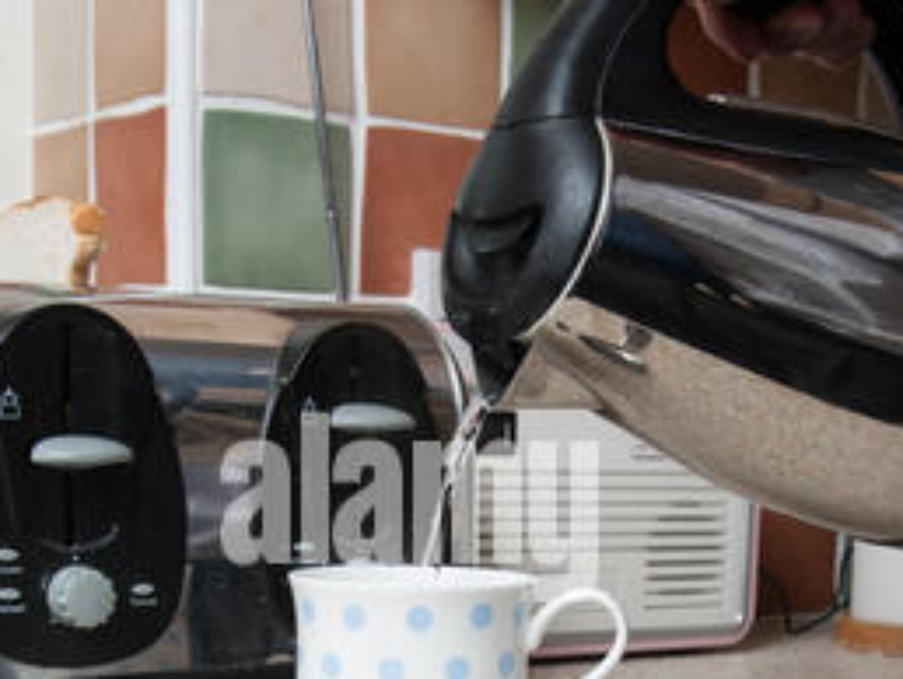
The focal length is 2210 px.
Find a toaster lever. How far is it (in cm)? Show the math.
Position in the image: (82, 453)
Edge pixels: (33, 453), (134, 453)
Apparent size = 134 − 33 = 101 px
Real size ≈ 4.4 cm
Depth = focal length × real size / apparent size = 2210 × 4.4 / 101 = 96.3 cm
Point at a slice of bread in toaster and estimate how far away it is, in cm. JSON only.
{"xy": [43, 243], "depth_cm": 120.2}
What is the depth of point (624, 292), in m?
0.91
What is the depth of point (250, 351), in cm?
101.6
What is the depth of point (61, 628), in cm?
95.8
